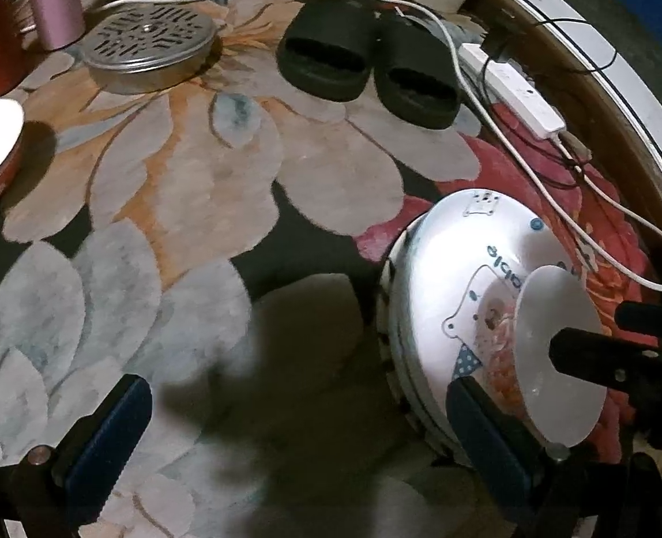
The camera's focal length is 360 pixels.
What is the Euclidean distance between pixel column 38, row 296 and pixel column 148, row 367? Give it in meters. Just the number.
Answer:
0.097
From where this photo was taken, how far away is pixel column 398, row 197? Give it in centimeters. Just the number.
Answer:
28.9
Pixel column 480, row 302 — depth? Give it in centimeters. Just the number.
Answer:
23.0
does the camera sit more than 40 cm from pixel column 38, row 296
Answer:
nope
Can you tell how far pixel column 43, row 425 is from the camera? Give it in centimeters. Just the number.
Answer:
15.1
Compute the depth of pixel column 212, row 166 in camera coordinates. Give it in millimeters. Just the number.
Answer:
253
